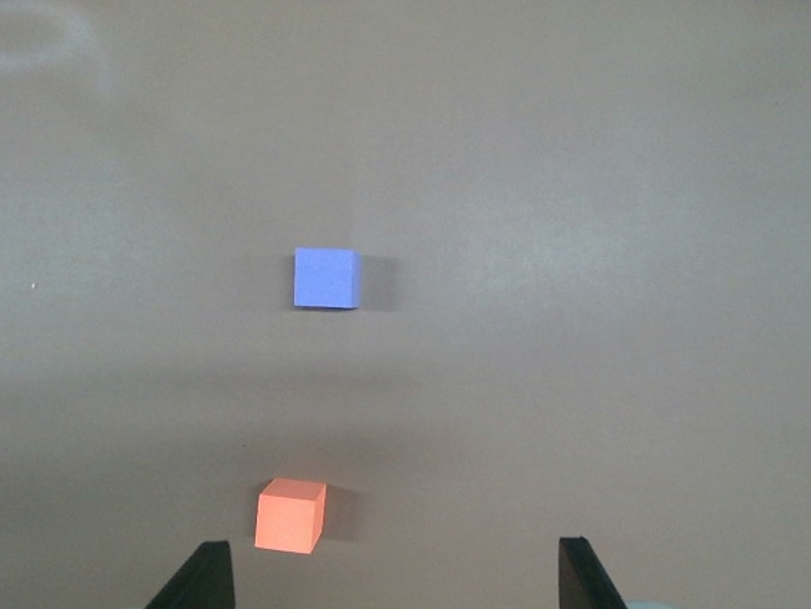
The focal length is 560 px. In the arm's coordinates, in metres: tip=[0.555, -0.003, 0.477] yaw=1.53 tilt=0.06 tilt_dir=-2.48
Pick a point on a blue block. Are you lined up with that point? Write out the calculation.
Blue block: pixel (325, 272)
Going straight down, the gripper lands at: (434, 369)
Error right in the image ≈ -0.109 m
Error up in the image ≈ 0.108 m
Image right, in the arm's axes = (cos(yaw), sin(yaw)) = (cos(1.53), sin(1.53)) = (0.041, 0.999)
Image up, in the arm's axes = (-sin(yaw), cos(yaw)) = (-0.999, 0.041)
Move = error right × image right + error up × image up = -0.109 × (0.041, 0.999) + 0.108 × (-0.999, 0.041) = (-0.112, -0.104) m
Target = tip + move = (0.555, -0.003) + (-0.112, -0.104) = (0.443, -0.107) m
Distance to move = √((-0.112)² + (-0.104)²) = 0.153 m
Lined up (within 0.02 m)? 0.153 ≥ 0.02, so no
